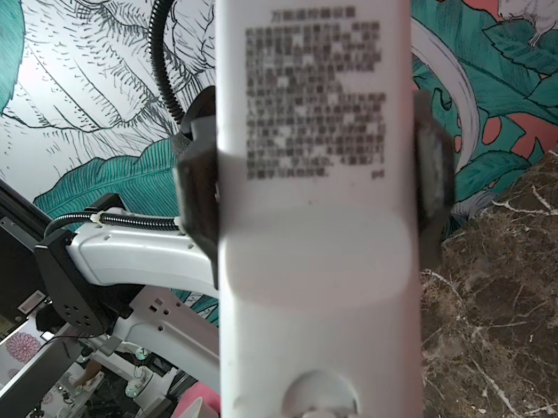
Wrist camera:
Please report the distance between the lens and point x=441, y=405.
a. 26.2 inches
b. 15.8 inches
b
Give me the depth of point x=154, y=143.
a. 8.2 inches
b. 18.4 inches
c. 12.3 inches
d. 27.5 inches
d
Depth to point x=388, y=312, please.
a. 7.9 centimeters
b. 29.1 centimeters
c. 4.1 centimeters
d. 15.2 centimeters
a
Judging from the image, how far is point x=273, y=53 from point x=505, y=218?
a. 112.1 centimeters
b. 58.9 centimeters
b
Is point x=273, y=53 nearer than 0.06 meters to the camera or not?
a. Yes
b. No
b
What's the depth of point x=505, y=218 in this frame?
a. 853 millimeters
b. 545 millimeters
b
